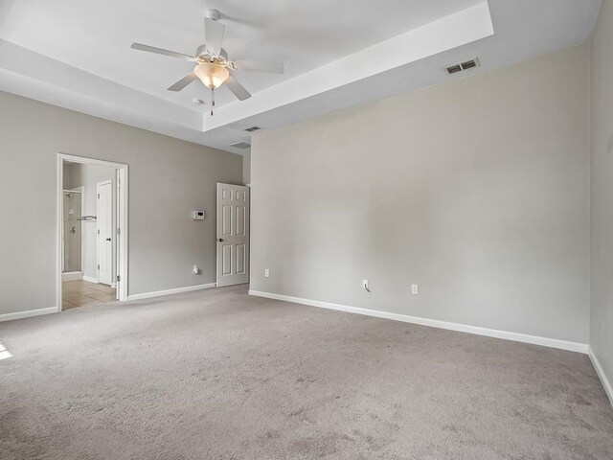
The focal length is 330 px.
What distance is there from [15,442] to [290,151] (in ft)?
14.4

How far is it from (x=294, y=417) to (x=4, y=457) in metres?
1.44

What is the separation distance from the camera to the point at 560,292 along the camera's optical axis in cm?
311

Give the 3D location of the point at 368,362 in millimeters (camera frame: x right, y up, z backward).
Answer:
(518, -1112, -2799)

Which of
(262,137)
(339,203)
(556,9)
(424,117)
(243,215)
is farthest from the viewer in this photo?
(243,215)

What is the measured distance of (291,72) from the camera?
4117mm

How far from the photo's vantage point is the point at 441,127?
3.80 metres

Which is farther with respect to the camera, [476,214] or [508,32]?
[476,214]

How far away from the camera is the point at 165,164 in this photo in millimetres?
5770

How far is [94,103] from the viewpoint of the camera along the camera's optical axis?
4.37m

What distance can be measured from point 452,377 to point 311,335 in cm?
143

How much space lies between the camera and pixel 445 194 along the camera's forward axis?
376 cm

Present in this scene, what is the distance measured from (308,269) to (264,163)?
1946 millimetres

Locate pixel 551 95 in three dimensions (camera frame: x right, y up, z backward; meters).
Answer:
(2.33, 1.28, -3.18)

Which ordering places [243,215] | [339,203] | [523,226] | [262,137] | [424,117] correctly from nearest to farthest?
[523,226], [424,117], [339,203], [262,137], [243,215]

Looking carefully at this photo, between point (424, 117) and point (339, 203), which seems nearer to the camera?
point (424, 117)

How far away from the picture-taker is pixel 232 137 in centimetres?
587

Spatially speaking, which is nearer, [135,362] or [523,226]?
[135,362]

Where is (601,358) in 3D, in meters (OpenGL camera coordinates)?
(2.19, -0.96, -2.49)

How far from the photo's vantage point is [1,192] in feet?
13.1

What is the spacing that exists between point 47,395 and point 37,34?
11.0 ft

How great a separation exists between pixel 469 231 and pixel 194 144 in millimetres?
4940

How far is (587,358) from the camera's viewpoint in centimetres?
285
